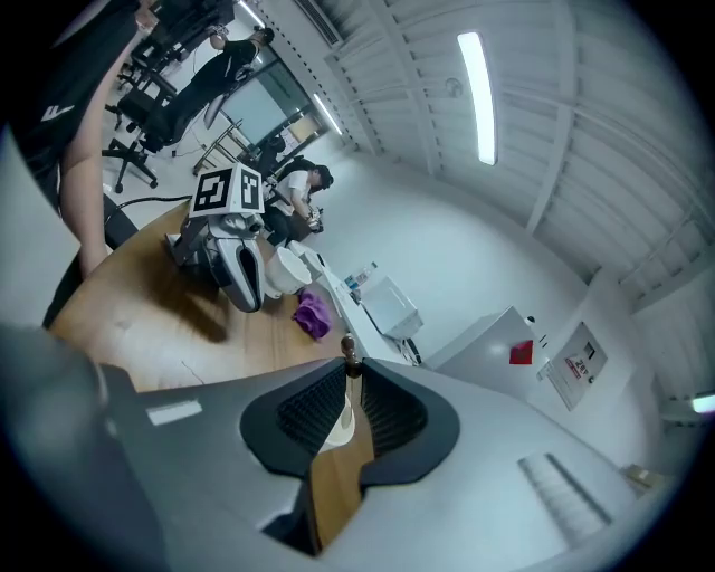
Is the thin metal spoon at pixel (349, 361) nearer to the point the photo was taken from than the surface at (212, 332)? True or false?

true

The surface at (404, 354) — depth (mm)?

Approximately 1103 mm.

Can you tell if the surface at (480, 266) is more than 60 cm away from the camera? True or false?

true

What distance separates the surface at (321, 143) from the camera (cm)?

Around 357.7 cm.

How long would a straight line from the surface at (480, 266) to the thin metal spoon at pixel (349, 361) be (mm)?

roughly 1965 mm

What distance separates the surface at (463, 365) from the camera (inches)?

It's about 31.2 in away.

